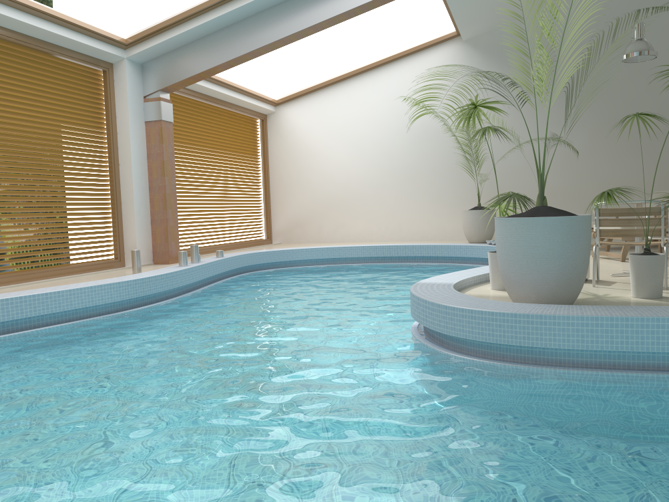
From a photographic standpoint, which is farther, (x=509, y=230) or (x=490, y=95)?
(x=490, y=95)

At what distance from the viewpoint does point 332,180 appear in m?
13.4

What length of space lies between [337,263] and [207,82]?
4.07 m

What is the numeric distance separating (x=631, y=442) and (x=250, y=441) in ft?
5.28

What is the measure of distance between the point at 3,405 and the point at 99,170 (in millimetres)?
6100

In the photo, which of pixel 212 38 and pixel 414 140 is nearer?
pixel 212 38

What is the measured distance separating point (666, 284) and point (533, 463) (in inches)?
128

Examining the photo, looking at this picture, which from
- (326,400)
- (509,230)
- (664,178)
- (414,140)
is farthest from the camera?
(414,140)

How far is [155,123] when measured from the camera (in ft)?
29.6

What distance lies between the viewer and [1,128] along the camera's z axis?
717cm

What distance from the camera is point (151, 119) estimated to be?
903 cm

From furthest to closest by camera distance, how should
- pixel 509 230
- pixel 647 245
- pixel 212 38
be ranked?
pixel 212 38
pixel 647 245
pixel 509 230

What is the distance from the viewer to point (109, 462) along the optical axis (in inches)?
96.0

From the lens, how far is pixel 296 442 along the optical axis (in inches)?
101

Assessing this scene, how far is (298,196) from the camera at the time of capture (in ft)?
44.9

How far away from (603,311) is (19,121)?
7098mm

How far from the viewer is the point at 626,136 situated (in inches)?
451

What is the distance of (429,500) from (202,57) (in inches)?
313

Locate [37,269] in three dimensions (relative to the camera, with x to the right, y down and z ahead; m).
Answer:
(-3.84, 0.24, 7.68)

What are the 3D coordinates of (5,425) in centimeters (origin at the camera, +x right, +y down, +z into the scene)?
(-162, 86, 293)

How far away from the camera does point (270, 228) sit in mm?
13886

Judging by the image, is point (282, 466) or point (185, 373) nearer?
point (282, 466)

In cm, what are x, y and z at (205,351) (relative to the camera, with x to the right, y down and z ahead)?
(-94, 74, 433)
